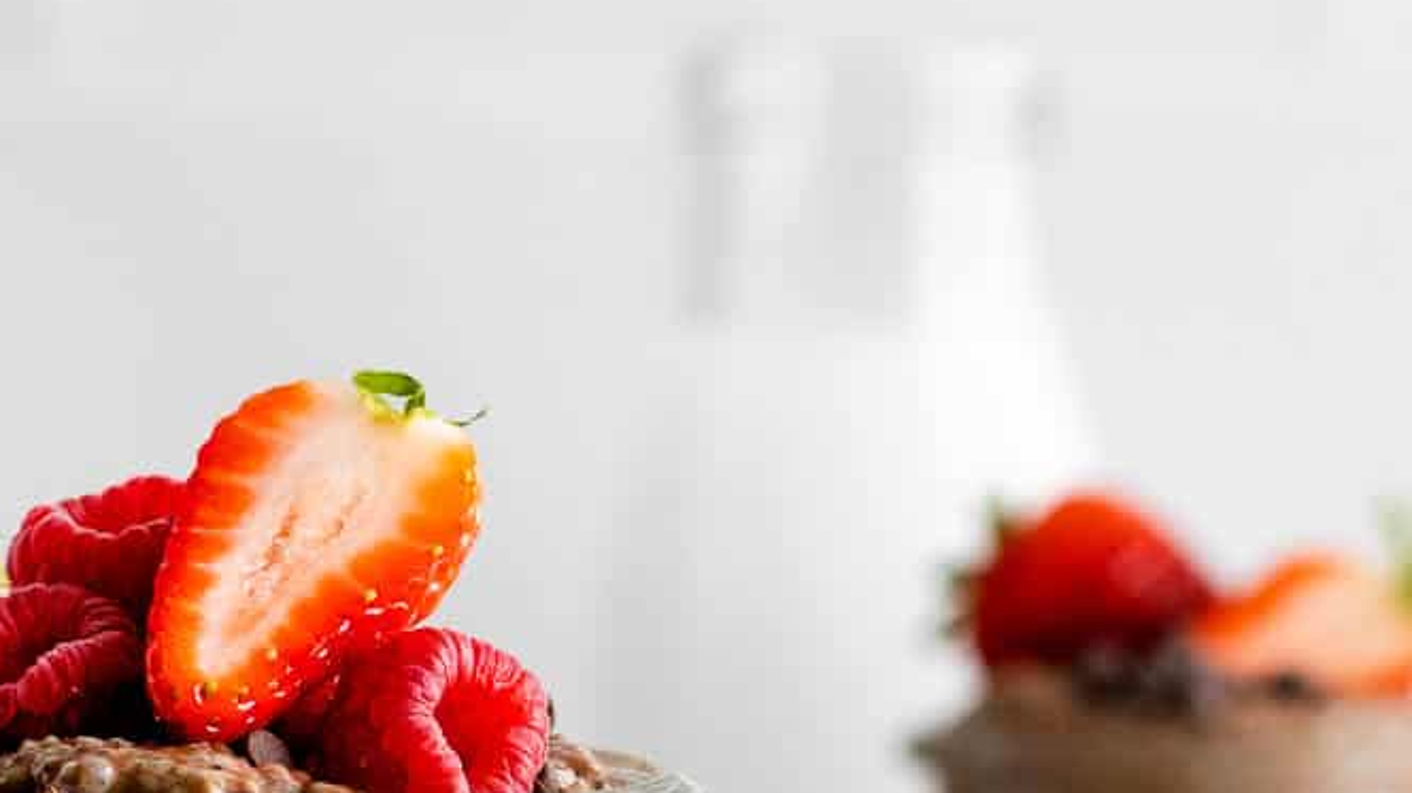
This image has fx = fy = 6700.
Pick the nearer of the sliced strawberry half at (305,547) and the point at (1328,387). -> sliced strawberry half at (305,547)
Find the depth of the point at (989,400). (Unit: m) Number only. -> 0.897
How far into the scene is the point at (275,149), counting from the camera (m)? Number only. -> 0.976
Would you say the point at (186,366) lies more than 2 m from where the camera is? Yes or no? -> No.
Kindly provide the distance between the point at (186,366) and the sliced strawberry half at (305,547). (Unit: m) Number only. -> 0.397
